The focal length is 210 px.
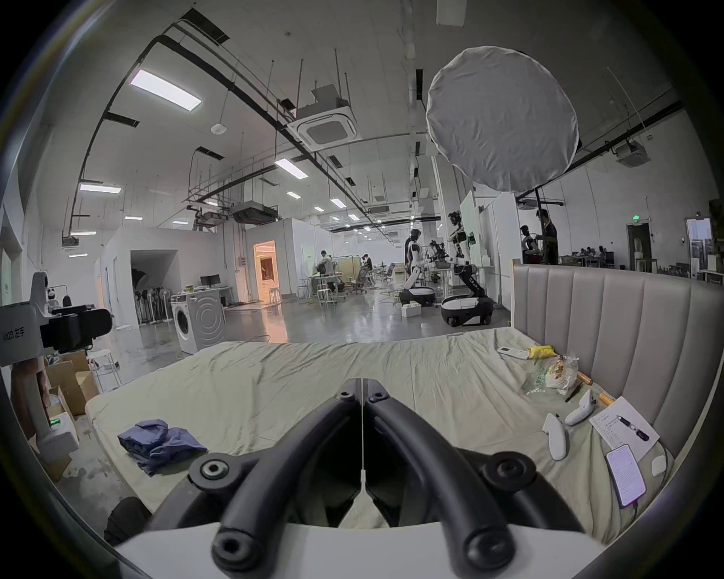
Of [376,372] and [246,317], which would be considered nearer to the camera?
[376,372]

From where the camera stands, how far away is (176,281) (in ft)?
16.87

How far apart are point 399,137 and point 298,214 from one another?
4585mm

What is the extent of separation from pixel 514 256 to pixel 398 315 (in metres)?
2.16

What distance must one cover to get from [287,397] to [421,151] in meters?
7.63

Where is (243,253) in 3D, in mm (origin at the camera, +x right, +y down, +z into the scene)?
(-4486, -1360, 7177)

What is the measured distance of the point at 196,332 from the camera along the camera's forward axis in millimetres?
2153

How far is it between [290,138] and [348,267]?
172.59 inches

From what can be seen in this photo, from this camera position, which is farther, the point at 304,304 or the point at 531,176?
the point at 304,304

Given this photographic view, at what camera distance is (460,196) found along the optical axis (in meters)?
5.34

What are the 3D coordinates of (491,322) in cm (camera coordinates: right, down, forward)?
(171.1, 44.0, 249.0)

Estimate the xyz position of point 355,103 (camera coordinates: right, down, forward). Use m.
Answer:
(-0.169, -4.689, 4.036)

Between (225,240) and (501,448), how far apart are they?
8697 millimetres

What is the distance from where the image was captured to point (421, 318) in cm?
334.9

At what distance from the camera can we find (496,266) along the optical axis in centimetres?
315.7

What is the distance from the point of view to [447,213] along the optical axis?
17.834ft

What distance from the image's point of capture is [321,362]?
0.95m

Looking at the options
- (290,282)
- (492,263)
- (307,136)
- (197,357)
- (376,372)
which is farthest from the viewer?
(290,282)

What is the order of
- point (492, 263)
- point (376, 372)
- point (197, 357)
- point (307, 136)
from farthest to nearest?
point (492, 263) → point (307, 136) → point (197, 357) → point (376, 372)

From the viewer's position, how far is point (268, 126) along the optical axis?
4311mm

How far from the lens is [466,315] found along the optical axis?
250.5 cm

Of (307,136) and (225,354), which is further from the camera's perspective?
(307,136)

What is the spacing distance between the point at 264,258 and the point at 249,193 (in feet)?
8.16
